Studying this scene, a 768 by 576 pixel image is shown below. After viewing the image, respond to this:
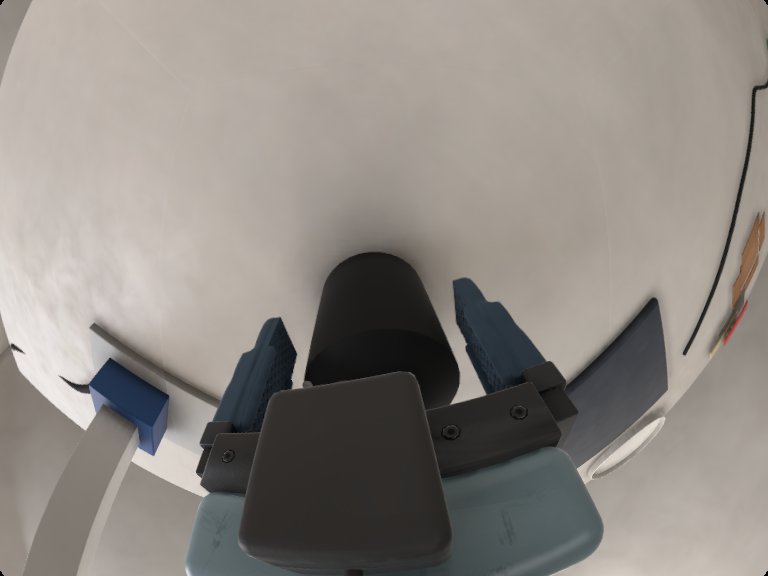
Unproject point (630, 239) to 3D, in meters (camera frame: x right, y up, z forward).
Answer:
(0.253, 0.050, 0.216)

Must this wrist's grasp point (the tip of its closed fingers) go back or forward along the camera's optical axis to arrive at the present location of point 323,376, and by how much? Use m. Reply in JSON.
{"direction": "back", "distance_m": 0.034}

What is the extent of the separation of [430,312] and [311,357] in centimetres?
6.6

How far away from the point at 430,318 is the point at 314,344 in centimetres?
6.0

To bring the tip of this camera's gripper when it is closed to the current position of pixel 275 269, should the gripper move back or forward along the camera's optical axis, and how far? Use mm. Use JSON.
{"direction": "forward", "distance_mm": 47}

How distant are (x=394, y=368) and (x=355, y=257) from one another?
0.334 ft

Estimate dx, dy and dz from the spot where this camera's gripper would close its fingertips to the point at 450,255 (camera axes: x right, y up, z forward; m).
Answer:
(0.058, 0.042, 0.053)

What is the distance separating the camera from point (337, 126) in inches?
6.40

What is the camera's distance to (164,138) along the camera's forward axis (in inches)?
5.80

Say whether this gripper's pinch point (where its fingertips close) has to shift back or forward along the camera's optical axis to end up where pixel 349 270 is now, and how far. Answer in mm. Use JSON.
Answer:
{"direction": "forward", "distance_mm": 25}

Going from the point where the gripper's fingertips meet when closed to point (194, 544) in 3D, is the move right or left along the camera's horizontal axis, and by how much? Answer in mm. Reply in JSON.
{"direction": "left", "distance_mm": 37}

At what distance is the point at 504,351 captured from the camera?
95 mm

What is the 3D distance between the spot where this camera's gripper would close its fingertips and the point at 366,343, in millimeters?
39

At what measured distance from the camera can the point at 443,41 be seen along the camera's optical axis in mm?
138

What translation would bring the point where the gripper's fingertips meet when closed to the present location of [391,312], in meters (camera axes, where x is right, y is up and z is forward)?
(0.011, 0.006, -0.025)

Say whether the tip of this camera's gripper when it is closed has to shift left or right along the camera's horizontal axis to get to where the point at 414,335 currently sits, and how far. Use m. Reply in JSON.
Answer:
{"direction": "right", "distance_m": 0.021}

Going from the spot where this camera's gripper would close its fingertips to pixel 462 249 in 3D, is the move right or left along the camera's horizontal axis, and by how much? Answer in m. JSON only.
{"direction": "right", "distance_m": 0.067}

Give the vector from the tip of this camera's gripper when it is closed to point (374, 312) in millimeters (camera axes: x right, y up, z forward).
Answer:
(3, 6, -25)

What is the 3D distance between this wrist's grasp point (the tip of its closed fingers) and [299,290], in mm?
81

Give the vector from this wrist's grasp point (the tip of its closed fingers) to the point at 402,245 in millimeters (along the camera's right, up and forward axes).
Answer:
(21, 48, 47)
